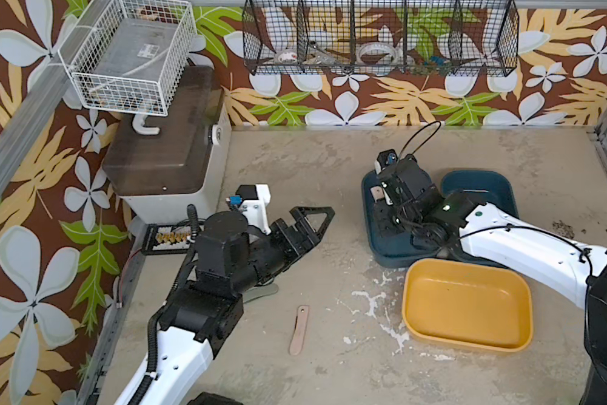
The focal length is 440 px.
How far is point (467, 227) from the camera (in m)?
0.59
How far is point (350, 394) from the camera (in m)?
0.81
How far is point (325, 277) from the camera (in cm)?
96.2
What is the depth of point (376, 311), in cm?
90.4
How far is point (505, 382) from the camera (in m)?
0.82
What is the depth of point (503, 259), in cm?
57.2
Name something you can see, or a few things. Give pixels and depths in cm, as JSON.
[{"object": "yellow storage box", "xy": [482, 307], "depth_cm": 89.9}]
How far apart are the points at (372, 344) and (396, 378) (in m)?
0.08
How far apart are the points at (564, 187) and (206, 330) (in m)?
0.89
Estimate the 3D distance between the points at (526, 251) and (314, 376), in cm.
49.7
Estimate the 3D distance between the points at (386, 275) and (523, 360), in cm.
31.1
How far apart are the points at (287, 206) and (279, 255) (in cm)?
40.9
